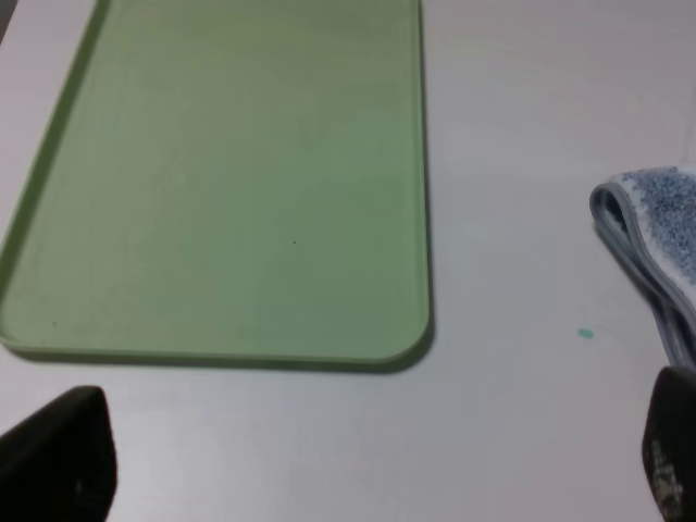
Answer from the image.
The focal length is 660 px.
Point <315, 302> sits 41.1 centimetres from the camera.
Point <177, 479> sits 35.0 centimetres from the camera.
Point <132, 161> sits 47.3 centimetres from the camera.
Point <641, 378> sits 39.0 centimetres from the camera.
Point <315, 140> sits 48.9 centimetres from the camera.
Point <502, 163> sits 48.5 centimetres from the camera.
